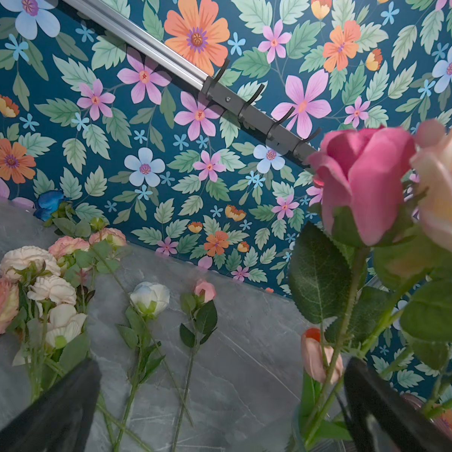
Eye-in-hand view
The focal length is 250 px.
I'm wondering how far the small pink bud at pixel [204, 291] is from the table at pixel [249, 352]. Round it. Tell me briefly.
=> Estimated: 16 cm.
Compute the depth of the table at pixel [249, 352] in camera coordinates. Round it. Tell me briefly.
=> 58 cm, roughly.
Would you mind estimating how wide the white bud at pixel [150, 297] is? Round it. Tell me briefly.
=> 7 cm or so.
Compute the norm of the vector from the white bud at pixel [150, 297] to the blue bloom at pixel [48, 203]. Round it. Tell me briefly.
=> approx 27 cm
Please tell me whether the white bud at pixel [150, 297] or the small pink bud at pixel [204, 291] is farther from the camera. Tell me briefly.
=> The more distant is the small pink bud.
